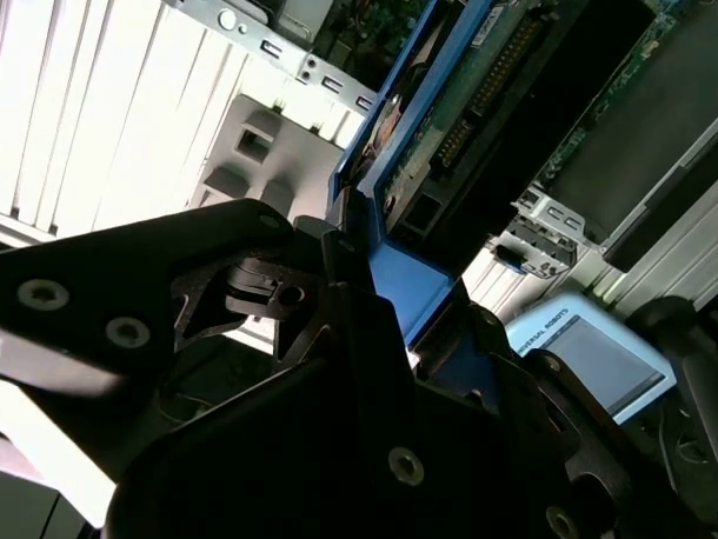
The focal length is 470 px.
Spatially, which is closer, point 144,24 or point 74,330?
point 74,330

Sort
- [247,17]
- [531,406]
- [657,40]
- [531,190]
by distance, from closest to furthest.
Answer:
[531,406], [247,17], [531,190], [657,40]

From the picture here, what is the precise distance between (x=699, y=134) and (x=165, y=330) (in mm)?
339

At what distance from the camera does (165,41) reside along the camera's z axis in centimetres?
40.8

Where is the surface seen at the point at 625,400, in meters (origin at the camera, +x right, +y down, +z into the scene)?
(0.335, 0.165, 0.581)

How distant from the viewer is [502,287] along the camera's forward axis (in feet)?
1.769

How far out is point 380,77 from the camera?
1.327ft

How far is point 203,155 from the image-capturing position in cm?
46.0

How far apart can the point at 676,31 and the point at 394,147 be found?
372mm

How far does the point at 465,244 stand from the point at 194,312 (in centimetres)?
7.4

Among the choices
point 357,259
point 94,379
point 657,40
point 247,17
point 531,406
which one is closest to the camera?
point 94,379

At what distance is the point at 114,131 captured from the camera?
446 mm

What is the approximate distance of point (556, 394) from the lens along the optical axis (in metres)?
0.114

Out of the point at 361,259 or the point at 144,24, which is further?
the point at 144,24

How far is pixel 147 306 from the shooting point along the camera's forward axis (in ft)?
0.237

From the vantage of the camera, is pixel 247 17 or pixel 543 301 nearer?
pixel 247 17

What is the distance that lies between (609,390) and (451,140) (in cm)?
56.1

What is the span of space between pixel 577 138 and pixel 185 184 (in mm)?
385

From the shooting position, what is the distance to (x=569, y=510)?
0.074 m

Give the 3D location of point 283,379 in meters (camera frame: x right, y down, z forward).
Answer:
(-0.013, 0.019, 0.079)

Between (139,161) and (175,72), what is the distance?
0.321ft

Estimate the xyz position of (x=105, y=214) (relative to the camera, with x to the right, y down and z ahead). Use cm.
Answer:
(-26.9, -5.8, 48.9)

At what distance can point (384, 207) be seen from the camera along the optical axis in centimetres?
14.7
